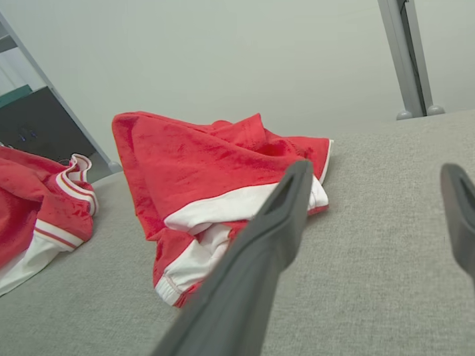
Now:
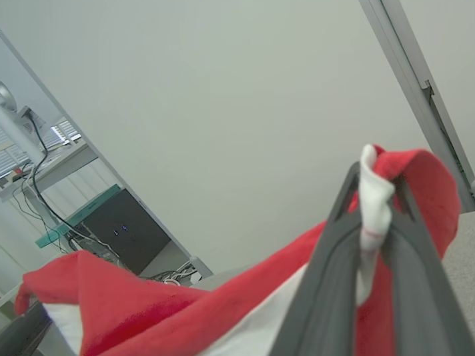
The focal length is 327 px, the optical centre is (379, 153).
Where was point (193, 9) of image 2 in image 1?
out of view
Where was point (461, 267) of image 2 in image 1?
[418, 147]
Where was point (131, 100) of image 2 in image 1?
out of view
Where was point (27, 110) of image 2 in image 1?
out of view
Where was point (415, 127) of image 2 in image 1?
[382, 39]
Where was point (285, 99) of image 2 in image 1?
out of view
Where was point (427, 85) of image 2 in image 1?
out of view
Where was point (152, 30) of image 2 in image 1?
out of view
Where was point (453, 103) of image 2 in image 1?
[426, 14]
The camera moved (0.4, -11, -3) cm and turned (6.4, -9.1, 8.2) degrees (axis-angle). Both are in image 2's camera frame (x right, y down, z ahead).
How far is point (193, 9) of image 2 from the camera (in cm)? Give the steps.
In image 1: out of view, so can't triangulate
Depth: about 69.3 cm
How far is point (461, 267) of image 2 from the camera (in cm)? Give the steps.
In image 1: (418, 147)
Lens distortion: small
Without the rotation = (418, 147) rotated by (-6.4, 9.1, -8.2) degrees = (474, 174)
Shift in y = 174 - 267 = -93 px
Pixels from centre = 174 - 153 = 21 px
Depth = (focal length * move down - pixels from centre * move ahead) / shift = (327 * (-11) - 21 * (-3)) / (-93) = (-3597 - (-63)) / (-93) = -3534 / (-93) = 38.0 cm
